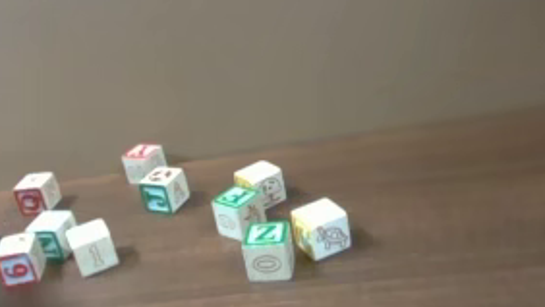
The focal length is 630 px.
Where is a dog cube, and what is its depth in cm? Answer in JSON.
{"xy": [319, 219], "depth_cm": 43.9}
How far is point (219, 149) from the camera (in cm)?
64.3
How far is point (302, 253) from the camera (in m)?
0.453
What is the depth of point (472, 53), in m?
0.585
